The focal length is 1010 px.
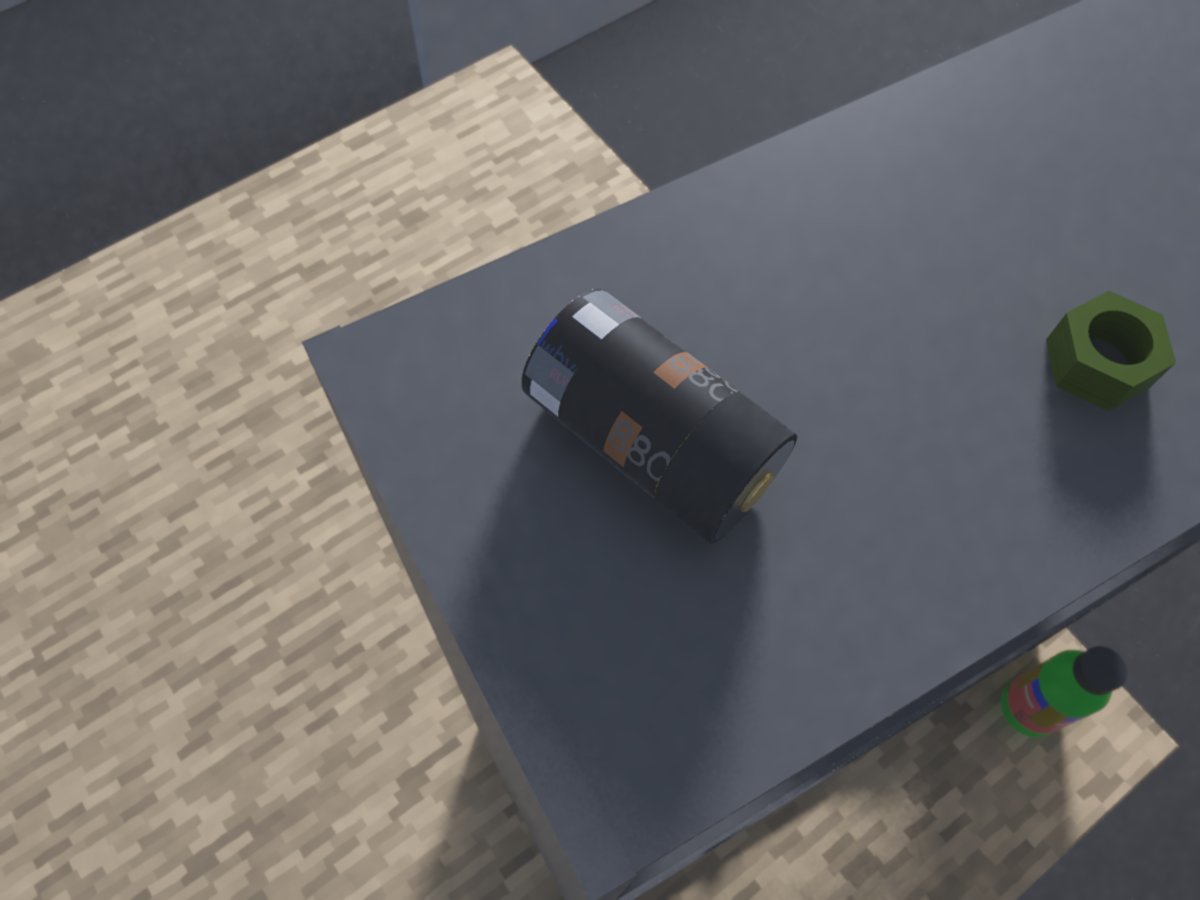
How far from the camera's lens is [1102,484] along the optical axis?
26.1cm

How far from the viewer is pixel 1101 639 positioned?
5.195ft

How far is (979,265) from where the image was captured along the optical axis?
291 mm

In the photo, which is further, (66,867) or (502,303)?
(66,867)

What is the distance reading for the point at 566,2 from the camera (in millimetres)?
2024

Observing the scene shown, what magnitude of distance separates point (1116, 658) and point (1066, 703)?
4.7cm

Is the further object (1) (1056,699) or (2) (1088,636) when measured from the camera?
(2) (1088,636)

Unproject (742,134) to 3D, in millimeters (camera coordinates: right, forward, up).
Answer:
(285, 2025, 630)

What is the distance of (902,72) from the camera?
2.109 meters

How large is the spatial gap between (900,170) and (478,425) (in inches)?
5.94

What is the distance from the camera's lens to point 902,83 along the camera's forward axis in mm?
322

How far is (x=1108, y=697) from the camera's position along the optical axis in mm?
687

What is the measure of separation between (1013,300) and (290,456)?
0.689 metres

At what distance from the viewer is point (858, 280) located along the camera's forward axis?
0.288 meters

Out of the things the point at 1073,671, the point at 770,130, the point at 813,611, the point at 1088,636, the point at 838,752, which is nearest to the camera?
the point at 813,611

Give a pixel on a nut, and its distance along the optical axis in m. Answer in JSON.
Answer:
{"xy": [1124, 334], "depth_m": 0.274}

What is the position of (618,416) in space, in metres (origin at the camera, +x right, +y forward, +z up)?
(0.004, 0.235, 0.008)

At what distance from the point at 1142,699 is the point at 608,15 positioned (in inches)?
64.28
